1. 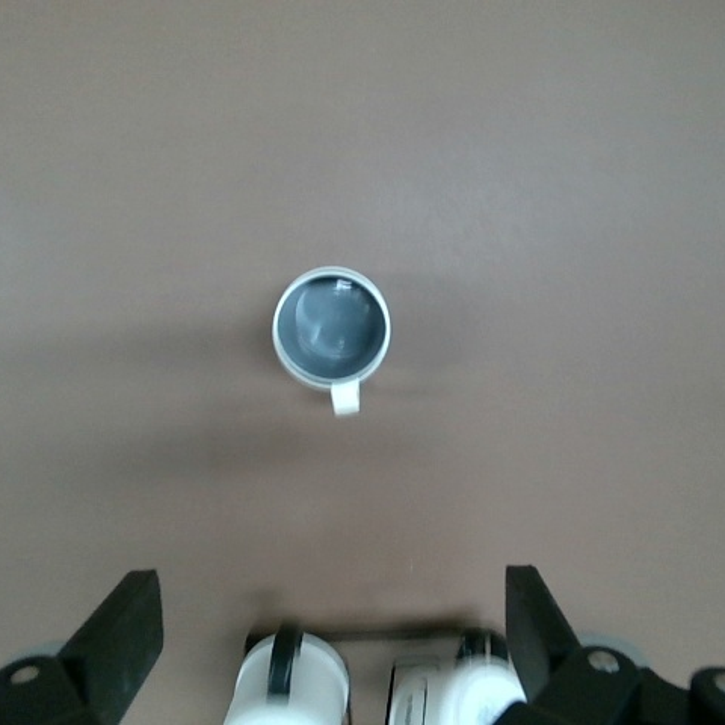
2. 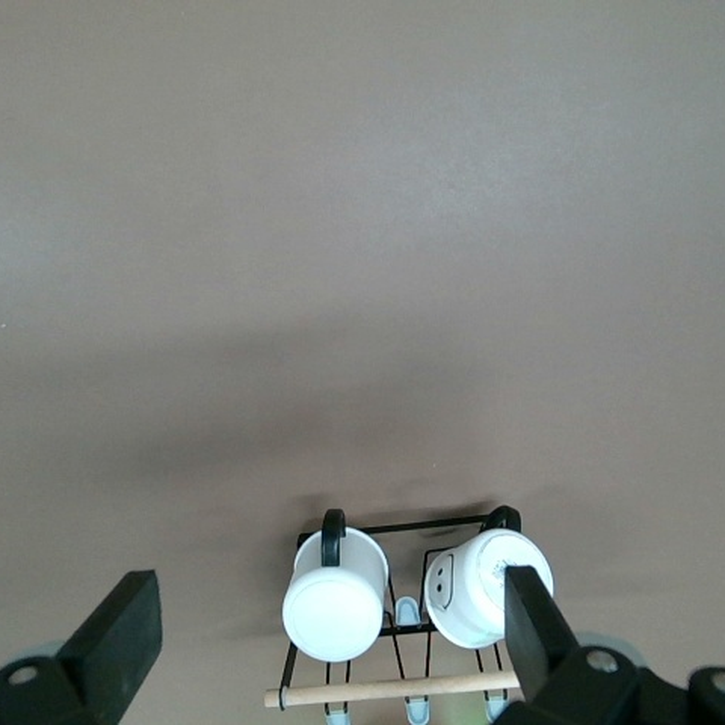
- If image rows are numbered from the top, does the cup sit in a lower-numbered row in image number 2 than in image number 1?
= no
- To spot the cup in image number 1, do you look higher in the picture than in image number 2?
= yes
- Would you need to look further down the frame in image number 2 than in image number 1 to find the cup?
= yes
